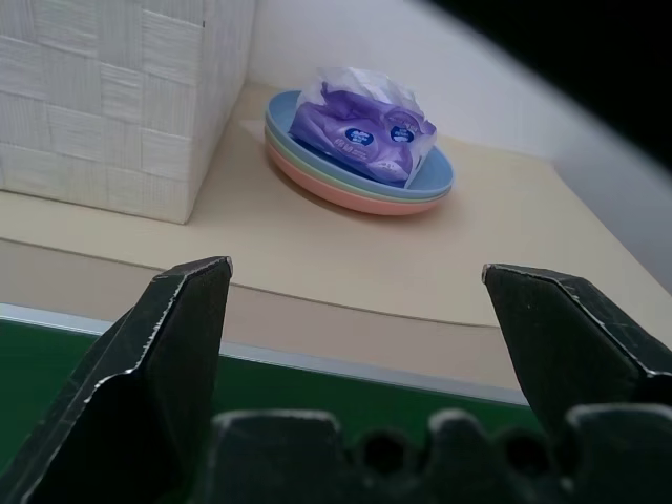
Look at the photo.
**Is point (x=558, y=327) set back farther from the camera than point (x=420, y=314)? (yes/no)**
no

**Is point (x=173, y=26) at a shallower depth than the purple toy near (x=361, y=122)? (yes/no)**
yes

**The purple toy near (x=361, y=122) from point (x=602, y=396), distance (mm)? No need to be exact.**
Taking depth into account, the purple toy near (x=361, y=122) and point (x=602, y=396) are 302 millimetres apart.

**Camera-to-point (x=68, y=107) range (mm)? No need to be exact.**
From where the picture was taken, point (x=68, y=107) is about 226 millimetres away.

